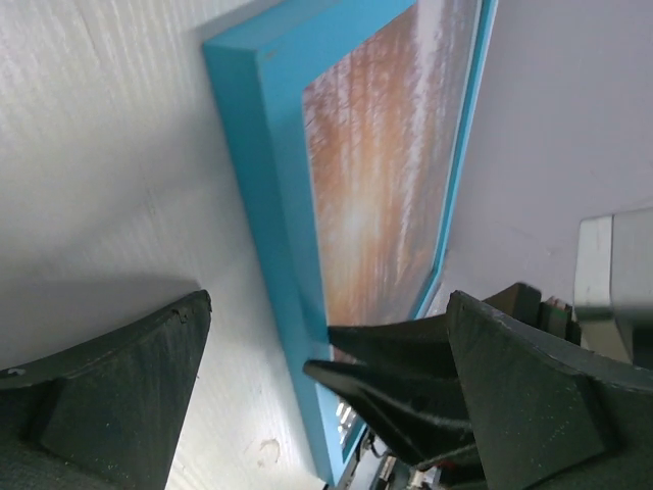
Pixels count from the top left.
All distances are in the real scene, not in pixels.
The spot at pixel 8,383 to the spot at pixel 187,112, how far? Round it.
3 in

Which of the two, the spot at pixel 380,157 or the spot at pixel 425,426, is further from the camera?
the spot at pixel 380,157

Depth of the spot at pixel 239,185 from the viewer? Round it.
6 in

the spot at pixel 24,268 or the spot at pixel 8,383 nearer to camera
the spot at pixel 8,383

